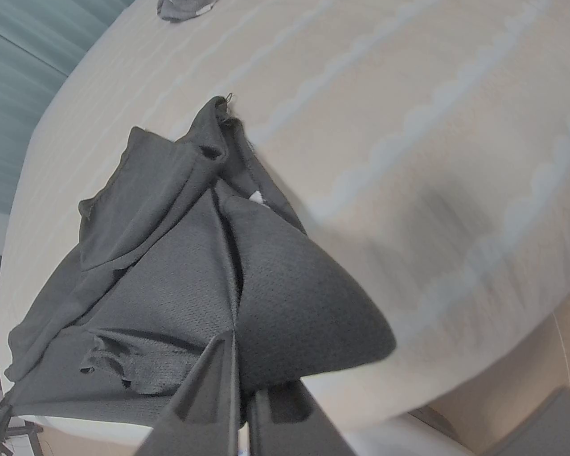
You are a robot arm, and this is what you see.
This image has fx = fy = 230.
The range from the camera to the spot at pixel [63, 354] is 0.171 m.
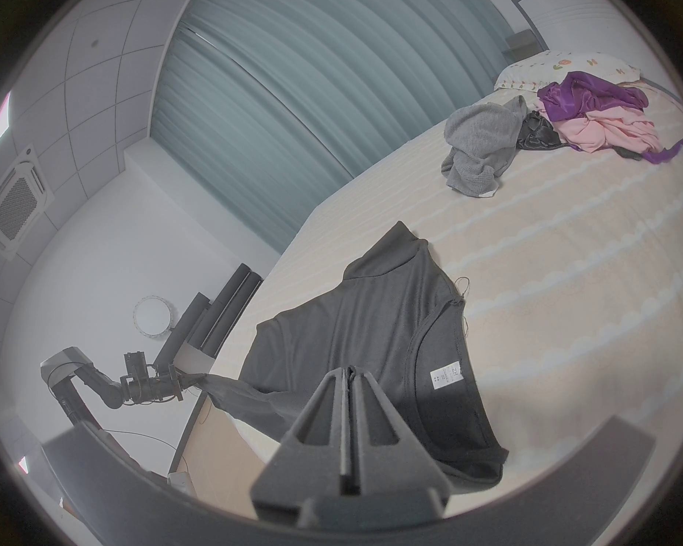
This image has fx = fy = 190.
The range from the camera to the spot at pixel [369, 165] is 1.455 m.
